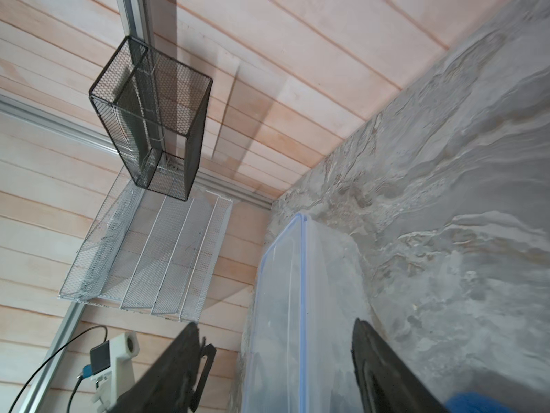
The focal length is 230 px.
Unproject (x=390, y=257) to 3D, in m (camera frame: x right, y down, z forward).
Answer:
(0.126, 0.052, 0.250)

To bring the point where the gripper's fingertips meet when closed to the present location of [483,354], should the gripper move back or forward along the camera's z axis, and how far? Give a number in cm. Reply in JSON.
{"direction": "forward", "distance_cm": 5.7}

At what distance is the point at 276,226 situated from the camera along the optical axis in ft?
2.26

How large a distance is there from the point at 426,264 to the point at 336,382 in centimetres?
17.0

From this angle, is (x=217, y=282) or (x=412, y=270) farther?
(x=217, y=282)

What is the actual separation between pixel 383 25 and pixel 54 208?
33.23 inches

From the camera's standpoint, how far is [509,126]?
0.18m

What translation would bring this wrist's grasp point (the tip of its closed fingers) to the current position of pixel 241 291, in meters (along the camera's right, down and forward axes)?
(-0.112, 0.209, 0.661)

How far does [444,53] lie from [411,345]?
29.2 cm

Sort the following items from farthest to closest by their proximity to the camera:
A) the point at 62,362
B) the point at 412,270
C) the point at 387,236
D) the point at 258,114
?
the point at 62,362, the point at 258,114, the point at 387,236, the point at 412,270

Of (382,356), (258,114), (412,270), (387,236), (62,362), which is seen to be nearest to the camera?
(382,356)

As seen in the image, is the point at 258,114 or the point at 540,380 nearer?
the point at 540,380

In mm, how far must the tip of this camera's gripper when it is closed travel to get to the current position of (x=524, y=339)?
156

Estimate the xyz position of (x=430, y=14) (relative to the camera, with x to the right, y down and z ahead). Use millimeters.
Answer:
(190, -217, 274)

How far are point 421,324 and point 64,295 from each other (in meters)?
0.65

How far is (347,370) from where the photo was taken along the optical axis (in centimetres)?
26.0

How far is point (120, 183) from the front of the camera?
0.58m

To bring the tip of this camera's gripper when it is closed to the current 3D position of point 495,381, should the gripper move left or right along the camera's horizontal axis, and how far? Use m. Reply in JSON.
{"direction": "right", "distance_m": 0.136}

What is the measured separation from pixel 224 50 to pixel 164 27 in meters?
0.10

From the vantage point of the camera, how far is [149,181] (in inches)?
23.56

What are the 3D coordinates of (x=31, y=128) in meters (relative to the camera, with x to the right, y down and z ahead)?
(-0.687, -0.206, 0.658)

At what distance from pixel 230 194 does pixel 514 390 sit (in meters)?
0.74

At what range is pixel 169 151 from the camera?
657 millimetres

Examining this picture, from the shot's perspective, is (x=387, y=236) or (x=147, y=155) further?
(x=147, y=155)

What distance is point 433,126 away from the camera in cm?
24.6

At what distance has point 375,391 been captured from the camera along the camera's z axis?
0.254 feet

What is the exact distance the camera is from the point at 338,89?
40.0 centimetres
